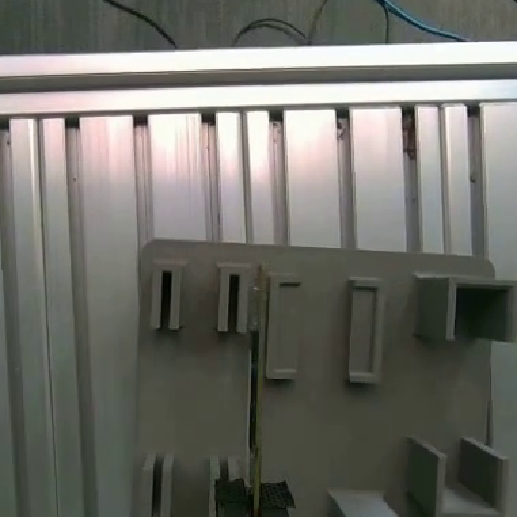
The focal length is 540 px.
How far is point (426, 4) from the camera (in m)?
1.145
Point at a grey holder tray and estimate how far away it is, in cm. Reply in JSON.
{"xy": [376, 394], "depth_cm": 31.2}
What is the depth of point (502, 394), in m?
0.322
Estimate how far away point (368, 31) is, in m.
1.140
